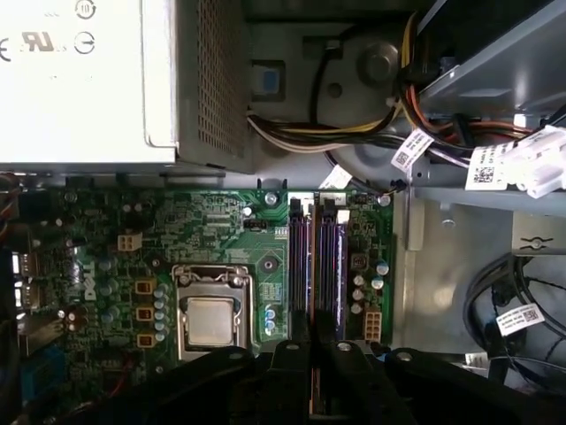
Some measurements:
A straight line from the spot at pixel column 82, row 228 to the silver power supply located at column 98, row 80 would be 0.18 m long.
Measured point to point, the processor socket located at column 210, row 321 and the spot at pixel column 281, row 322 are 0.05 m apart.
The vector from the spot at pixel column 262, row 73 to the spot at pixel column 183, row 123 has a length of 0.16 m.
